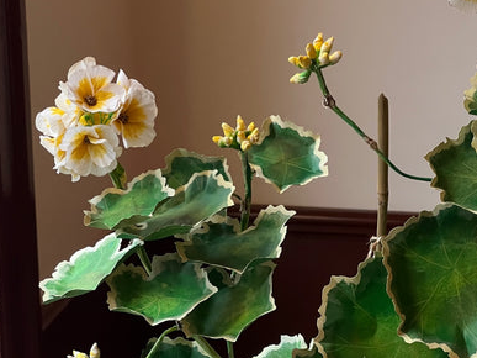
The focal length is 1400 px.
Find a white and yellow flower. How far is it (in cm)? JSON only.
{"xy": [136, 112], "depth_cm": 102.6}
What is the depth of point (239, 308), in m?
1.009
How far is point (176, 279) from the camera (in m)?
1.021
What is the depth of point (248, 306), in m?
1.006
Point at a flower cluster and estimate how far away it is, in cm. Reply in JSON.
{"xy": [95, 120], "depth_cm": 100.3}
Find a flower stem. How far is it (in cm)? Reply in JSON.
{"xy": [358, 129], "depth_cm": 100.1}
